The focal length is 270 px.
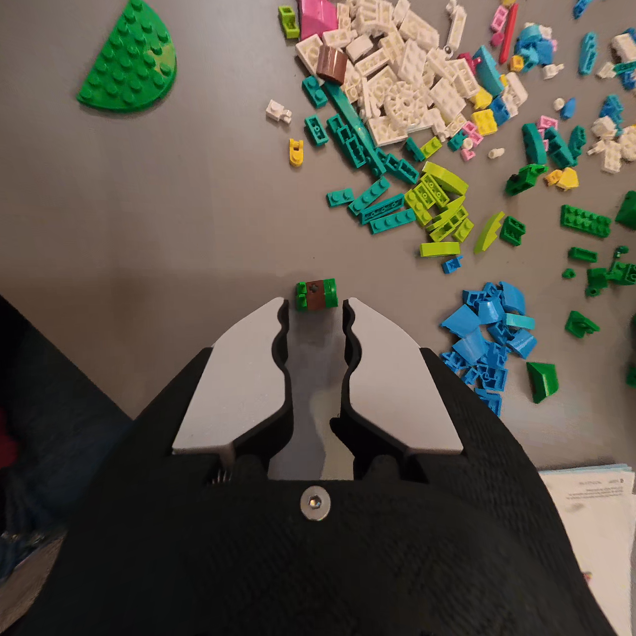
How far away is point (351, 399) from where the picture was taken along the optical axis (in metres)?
0.075

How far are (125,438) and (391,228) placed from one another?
168 mm

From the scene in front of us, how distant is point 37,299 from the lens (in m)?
0.126

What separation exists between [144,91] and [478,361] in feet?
0.824

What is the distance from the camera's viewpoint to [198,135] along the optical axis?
0.146 metres

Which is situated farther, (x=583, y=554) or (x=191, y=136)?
(x=583, y=554)

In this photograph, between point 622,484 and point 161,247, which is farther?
point 622,484

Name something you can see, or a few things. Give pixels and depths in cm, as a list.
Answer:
- half-round green plate (127, 62): 13.5 cm
- paper booklet (595, 537): 19.9 cm
- grey worktop (137, 213): 13.7 cm

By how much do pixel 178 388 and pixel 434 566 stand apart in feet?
0.236

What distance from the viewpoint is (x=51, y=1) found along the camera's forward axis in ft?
0.428

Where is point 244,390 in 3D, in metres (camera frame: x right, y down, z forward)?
(-0.021, 0.021, 0.077)

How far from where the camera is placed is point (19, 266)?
12.4 centimetres

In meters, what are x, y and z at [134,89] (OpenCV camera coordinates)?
(-0.093, -0.116, 0.136)

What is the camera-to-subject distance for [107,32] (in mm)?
136

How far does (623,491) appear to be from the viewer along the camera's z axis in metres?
0.205

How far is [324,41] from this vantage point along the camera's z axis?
161 millimetres

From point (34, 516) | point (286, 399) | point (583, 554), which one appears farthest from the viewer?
point (34, 516)

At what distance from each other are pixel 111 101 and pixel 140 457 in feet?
0.558
